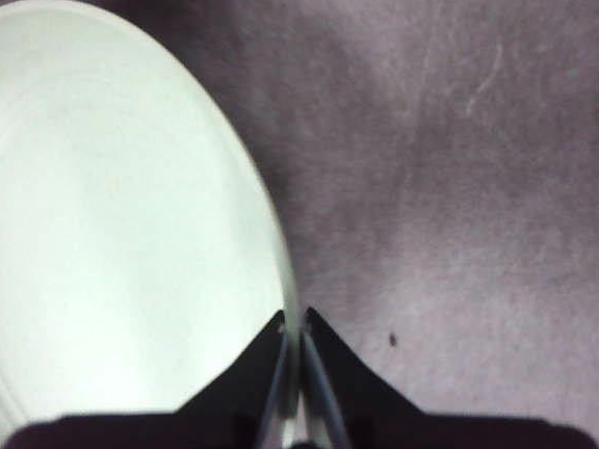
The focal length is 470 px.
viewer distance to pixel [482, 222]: 0.17 metres
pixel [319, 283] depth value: 0.19 metres
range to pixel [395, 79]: 0.17 metres
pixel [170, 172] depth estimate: 0.17 metres
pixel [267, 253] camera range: 0.16 metres
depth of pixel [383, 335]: 0.18 metres
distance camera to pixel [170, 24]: 0.20 metres
